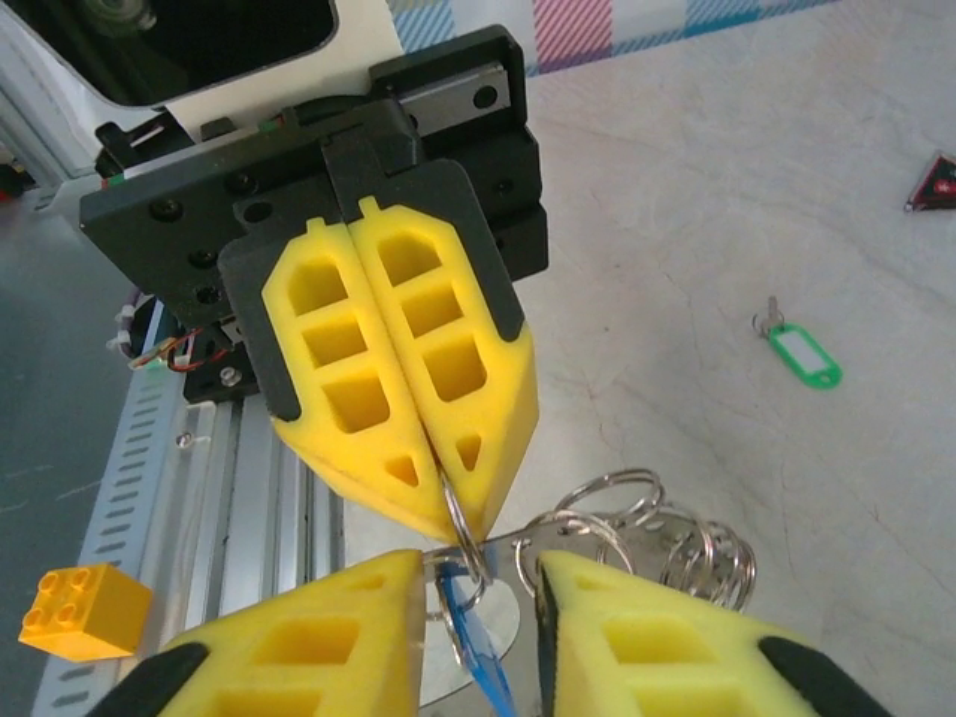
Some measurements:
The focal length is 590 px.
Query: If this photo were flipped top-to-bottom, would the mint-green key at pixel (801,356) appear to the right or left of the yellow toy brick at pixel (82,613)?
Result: right
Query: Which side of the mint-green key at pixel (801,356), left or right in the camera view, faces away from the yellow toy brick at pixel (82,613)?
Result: right
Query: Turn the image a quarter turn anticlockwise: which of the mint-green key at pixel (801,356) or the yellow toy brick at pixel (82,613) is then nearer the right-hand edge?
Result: the yellow toy brick
